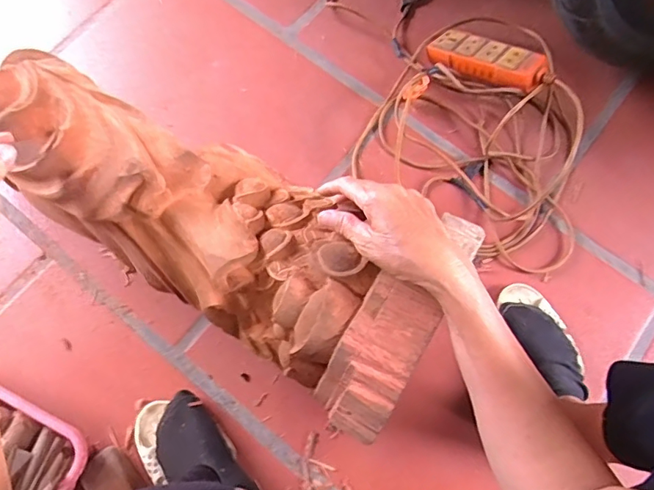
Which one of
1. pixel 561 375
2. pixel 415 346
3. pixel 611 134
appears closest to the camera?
pixel 415 346

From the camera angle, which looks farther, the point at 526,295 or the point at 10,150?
the point at 526,295

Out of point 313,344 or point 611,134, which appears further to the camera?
point 611,134

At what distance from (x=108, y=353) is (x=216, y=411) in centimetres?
17.9

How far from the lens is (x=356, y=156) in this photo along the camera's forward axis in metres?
0.78

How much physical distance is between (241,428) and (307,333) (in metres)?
0.31

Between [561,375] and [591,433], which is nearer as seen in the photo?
[591,433]

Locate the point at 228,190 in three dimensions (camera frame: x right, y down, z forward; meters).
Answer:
(-0.104, -0.058, 0.518)

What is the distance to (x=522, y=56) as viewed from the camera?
0.70 m

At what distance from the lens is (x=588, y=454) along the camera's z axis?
14.33 inches

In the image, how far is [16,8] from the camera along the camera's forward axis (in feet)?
3.05

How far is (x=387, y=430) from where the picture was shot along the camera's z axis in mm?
673

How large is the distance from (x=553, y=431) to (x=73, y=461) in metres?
0.54

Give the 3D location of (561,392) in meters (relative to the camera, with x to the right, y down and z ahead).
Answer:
(0.297, 0.186, 0.606)

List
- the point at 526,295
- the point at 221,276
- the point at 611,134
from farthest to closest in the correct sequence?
the point at 611,134 → the point at 526,295 → the point at 221,276

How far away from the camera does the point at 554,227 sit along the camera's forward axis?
2.493 feet

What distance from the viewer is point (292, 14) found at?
0.89 meters

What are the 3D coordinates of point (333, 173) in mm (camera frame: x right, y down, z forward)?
(11, -116, 784)

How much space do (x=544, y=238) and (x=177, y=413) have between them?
577 millimetres

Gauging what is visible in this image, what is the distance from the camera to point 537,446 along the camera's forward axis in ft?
1.20

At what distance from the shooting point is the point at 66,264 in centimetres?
74.0

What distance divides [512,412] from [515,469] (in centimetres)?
4.4

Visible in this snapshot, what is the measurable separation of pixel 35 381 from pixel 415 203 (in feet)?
1.95
